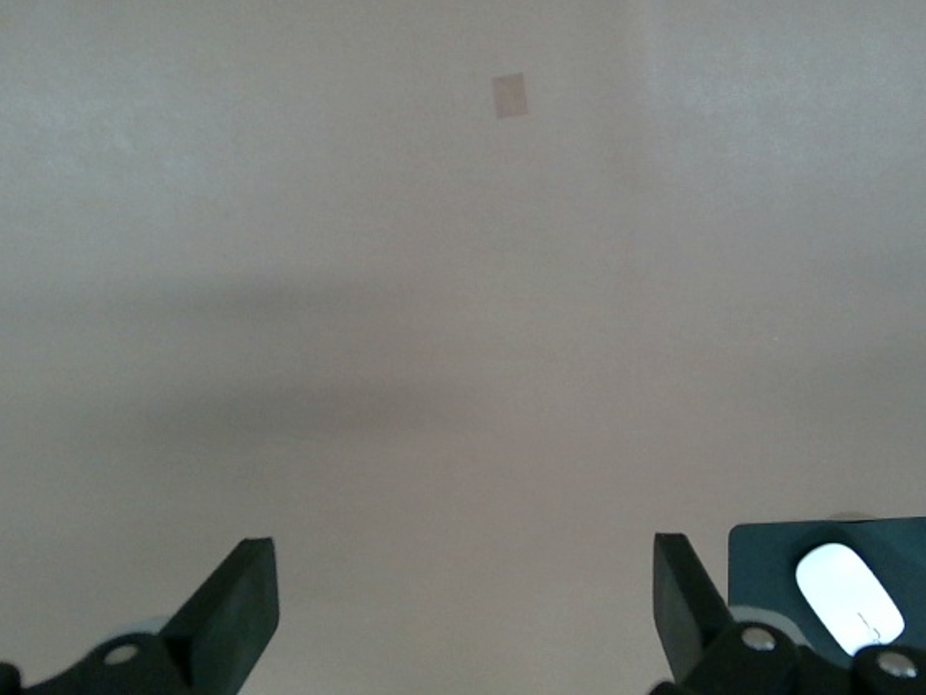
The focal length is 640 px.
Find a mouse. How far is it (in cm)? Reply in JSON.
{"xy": [842, 591], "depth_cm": 52.9}
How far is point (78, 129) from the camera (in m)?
0.482
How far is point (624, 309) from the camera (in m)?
0.504
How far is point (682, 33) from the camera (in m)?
0.468
